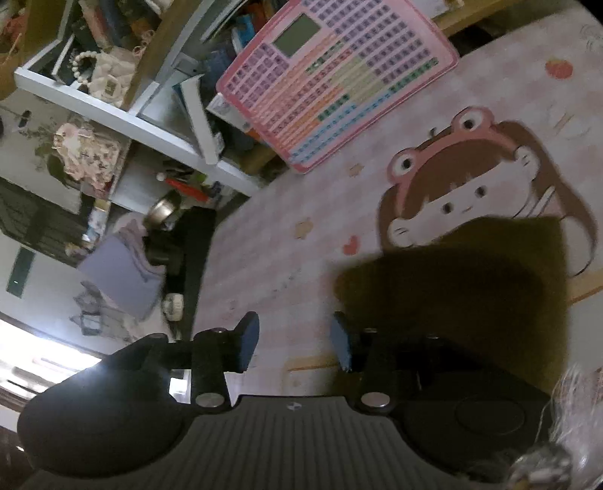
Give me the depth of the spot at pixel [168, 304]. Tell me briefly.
The spot at pixel [168, 304] sits about 63.0 cm away.
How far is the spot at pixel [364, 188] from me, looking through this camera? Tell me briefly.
32.8 cm, roughly.
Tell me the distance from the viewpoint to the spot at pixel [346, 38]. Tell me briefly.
28.9 cm, roughly.
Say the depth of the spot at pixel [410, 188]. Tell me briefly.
It's about 27.0 cm away.
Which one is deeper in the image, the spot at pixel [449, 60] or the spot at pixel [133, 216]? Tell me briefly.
The spot at pixel [133, 216] is deeper.
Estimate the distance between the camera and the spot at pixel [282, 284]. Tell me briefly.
38.6 cm, roughly.
